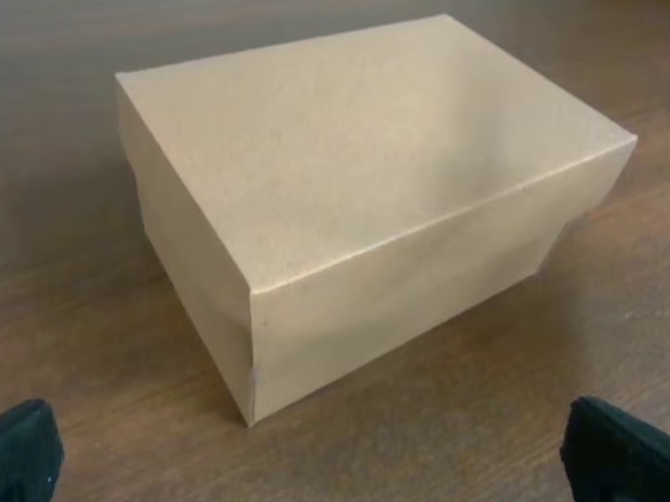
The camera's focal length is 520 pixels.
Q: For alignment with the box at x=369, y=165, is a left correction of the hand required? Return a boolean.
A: False
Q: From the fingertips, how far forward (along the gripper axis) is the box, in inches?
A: To be level with the box, the gripper must still advance 4.7 inches.
